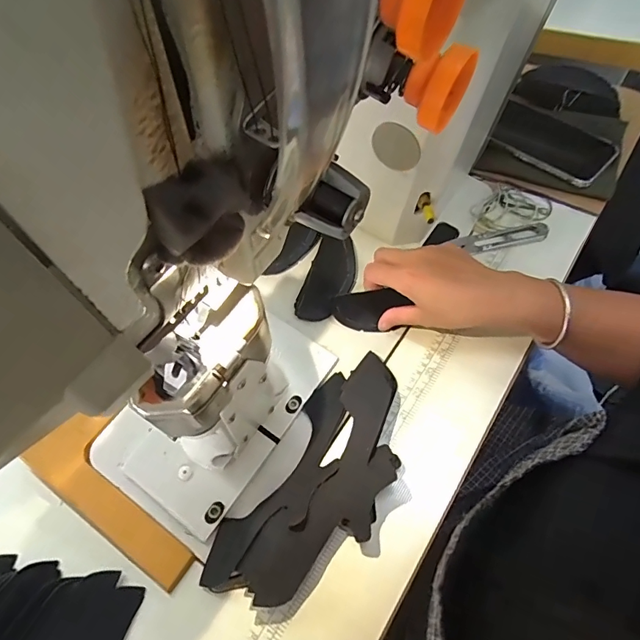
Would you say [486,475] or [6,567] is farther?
[486,475]

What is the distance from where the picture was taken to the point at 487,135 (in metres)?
0.555

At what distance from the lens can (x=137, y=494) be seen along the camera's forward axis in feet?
1.251

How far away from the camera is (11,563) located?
1.227 ft

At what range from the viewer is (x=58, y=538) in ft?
1.255

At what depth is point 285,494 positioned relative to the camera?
0.369 meters

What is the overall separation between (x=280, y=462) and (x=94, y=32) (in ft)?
1.353

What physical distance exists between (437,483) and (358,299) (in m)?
0.188

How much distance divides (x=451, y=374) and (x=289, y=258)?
0.209 meters

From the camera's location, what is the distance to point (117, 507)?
1.245ft

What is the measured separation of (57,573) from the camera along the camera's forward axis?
0.364 meters

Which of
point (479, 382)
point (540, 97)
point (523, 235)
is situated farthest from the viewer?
point (540, 97)

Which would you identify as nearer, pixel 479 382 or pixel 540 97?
pixel 479 382

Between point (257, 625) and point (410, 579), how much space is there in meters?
0.124

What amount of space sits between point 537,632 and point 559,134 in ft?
1.757

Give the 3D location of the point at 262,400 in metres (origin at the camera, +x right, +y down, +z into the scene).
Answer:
(-0.054, 0.075, 0.406)

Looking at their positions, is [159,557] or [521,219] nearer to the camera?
[159,557]

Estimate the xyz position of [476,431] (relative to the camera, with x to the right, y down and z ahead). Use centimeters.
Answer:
(14.1, 10.0, 39.4)

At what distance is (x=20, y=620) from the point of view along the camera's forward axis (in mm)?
329

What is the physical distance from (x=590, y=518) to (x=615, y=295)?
0.755 ft

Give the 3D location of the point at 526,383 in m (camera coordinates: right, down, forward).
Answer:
(0.283, 0.087, 0.603)

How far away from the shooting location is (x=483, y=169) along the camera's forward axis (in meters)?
0.546

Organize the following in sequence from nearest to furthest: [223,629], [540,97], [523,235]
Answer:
[223,629]
[523,235]
[540,97]
